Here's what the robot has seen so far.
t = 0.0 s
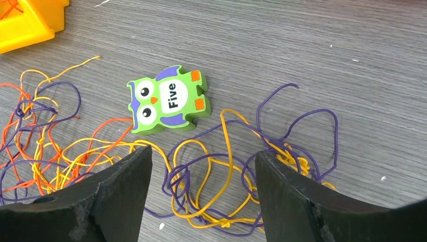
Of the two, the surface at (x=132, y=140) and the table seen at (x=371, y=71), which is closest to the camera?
table seen at (x=371, y=71)
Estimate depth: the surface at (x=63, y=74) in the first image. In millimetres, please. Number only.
275
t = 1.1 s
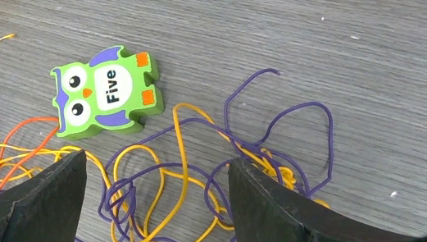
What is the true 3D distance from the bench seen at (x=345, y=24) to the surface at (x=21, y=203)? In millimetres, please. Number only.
204
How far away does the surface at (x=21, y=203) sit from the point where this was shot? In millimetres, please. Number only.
85
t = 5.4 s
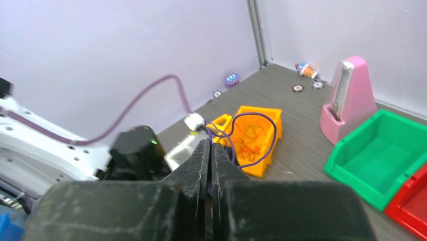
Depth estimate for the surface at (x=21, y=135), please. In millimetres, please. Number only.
305
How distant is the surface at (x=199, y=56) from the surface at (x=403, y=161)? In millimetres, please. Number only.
665
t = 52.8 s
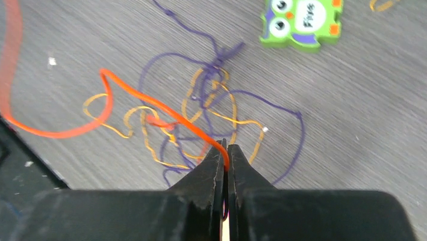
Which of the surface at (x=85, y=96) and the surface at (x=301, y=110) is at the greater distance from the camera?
surface at (x=85, y=96)
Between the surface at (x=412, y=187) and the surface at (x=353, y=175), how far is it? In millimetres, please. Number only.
46
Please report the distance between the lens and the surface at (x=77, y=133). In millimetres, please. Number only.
316
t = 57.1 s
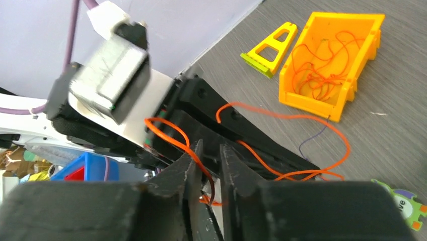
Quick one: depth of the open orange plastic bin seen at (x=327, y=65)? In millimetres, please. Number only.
444
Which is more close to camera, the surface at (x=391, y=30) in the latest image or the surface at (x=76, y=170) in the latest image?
surface at (x=391, y=30) in the latest image
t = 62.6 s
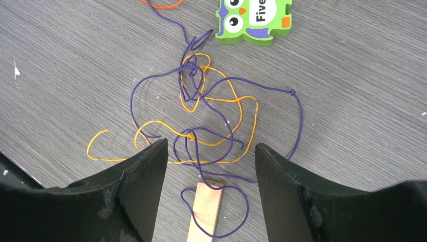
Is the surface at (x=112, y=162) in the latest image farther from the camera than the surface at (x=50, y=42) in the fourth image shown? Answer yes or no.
No
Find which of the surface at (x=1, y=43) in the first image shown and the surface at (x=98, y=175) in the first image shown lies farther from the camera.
surface at (x=1, y=43) in the first image shown
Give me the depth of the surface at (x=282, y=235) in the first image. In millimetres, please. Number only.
96
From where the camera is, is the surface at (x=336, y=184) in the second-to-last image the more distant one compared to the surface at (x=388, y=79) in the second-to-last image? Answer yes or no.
No
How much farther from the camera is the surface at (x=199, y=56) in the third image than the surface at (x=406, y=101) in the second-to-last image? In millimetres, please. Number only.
459
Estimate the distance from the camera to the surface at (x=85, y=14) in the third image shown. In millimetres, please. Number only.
590
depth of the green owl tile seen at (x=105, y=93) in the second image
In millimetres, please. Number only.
215
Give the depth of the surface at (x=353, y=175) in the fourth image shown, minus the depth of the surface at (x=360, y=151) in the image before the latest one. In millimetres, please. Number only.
-148
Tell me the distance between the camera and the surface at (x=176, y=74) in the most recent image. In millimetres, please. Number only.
233
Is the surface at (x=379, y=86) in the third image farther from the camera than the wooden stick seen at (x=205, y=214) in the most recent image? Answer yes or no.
Yes
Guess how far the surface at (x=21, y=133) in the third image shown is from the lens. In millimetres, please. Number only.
305
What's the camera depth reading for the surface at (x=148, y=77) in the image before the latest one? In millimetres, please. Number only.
148
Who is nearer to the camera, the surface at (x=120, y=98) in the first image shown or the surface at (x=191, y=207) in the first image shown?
surface at (x=191, y=207) in the first image shown
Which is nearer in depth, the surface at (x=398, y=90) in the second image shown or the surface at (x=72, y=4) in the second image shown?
surface at (x=398, y=90) in the second image shown
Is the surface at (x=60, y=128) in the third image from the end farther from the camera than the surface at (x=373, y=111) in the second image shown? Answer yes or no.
Yes
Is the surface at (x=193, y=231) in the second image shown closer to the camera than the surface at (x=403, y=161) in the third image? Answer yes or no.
Yes
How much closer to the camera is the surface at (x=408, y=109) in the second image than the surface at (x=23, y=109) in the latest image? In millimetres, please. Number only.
63
